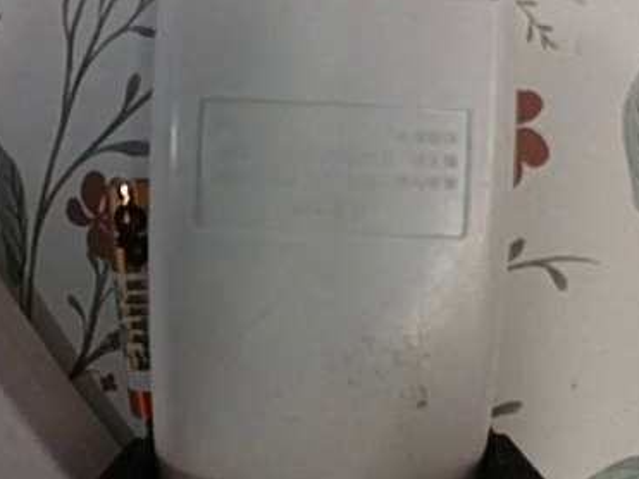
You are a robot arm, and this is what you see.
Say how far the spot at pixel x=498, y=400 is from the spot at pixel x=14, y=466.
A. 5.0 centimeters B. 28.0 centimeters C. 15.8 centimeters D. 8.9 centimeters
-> D. 8.9 centimeters
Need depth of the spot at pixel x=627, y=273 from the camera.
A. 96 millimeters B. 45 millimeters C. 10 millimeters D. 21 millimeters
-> A. 96 millimeters
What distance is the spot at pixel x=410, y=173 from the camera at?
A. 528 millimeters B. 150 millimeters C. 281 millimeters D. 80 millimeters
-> D. 80 millimeters
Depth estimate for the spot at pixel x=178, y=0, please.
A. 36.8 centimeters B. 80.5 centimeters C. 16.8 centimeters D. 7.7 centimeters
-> D. 7.7 centimeters
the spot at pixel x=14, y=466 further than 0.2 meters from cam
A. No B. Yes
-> A. No
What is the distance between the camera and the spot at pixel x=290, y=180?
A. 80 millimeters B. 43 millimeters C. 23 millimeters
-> A. 80 millimeters
